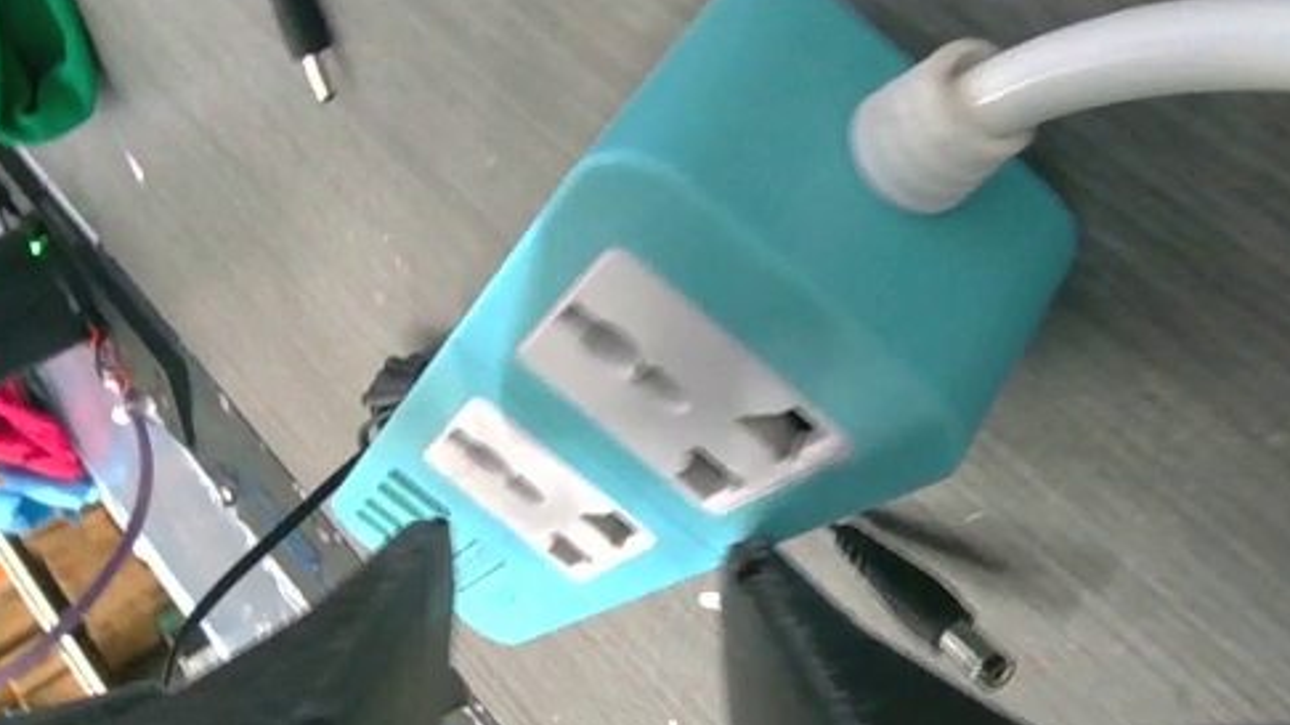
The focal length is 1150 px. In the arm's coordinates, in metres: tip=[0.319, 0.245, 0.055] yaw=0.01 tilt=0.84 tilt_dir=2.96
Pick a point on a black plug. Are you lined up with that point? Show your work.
Black plug: pixel (295, 9)
Going straight down, the gripper lands at: (614, 533)
Error right in the picture ≈ -0.132 m
Error up in the picture ≈ 0.021 m
Picture right, in the arm's axes = (cos(yaw), sin(yaw)) = (cos(0.01), sin(0.01)) = (1.000, 0.010)
Picture up, in the arm's axes = (-sin(yaw), cos(yaw)) = (-0.010, 1.000)
Move = error right · picture right + error up · picture up = -0.132 · (1.000, 0.010) + 0.021 · (-0.010, 1.000) = (-0.132, 0.020) m
Goal = tip + move = (0.319, 0.245) + (-0.132, 0.020) = (0.187, 0.265) m
Length of the move = √((-0.132)² + 0.020²) = 0.134 m
Lined up (within 0.02 m)? 0.134 ≥ 0.02, so no
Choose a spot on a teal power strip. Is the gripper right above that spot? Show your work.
Teal power strip: pixel (725, 359)
Going straight down, the gripper lands at: (614, 533)
Error right in the picture ≈ 0.015 m
Error up in the picture ≈ 0.039 m
Picture right, in the arm's axes = (cos(yaw), sin(yaw)) = (cos(0.01), sin(0.01)) = (1.000, 0.010)
Picture up, in the arm's axes = (-sin(yaw), cos(yaw)) = (-0.010, 1.000)
Move = error right · picture right + error up · picture up = 0.015 · (1.000, 0.010) + 0.039 · (-0.010, 1.000) = (0.015, 0.039) m
Goal = tip + move = (0.319, 0.245) + (0.015, 0.039) = (0.334, 0.284) m
Length of the move = √(0.015² + 0.039²) = 0.042 m
Lined up (within 0.02 m)? 0.042 ≥ 0.02, so no
